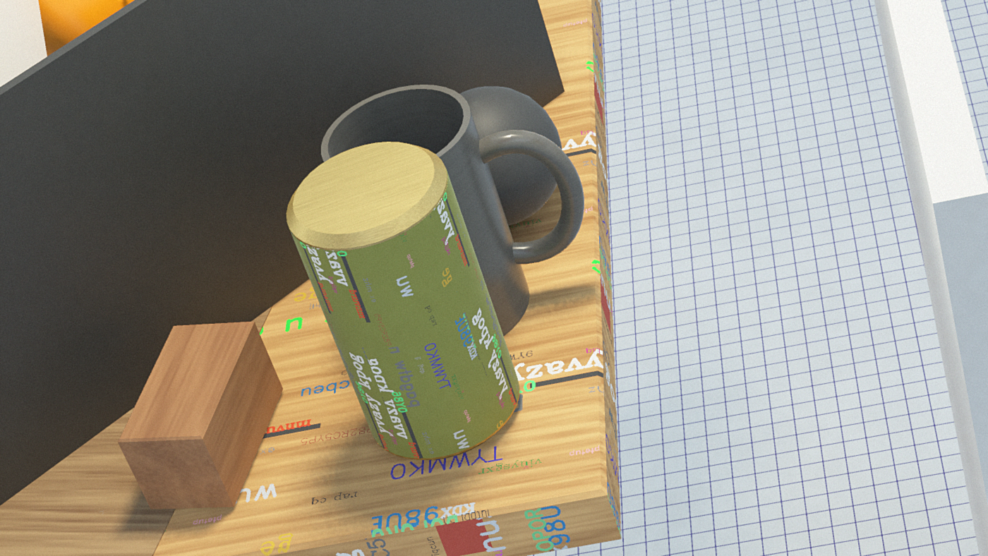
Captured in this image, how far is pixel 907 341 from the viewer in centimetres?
189.2

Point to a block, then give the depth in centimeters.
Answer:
[202,416], 94.7 centimeters

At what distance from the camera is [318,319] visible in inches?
41.31

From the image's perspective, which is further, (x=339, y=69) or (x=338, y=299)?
(x=339, y=69)

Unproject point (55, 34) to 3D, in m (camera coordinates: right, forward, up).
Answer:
(-0.202, 1.057, 0.112)

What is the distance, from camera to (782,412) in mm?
1866

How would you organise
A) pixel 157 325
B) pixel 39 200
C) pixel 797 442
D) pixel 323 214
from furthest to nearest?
pixel 797 442 > pixel 157 325 > pixel 39 200 > pixel 323 214

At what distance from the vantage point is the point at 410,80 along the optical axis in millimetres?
1072

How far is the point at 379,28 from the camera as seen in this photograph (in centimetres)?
105.0

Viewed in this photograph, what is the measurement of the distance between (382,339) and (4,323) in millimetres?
176

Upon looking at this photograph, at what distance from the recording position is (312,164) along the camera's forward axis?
41.41 inches

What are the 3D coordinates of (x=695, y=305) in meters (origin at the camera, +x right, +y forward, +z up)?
(0.175, 2.000, -0.024)

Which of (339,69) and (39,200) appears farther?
(339,69)

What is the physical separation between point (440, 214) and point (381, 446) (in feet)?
0.401

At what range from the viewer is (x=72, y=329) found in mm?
997

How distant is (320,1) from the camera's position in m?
1.023

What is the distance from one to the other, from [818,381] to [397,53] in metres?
0.899

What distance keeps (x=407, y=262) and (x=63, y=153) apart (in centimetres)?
17.2
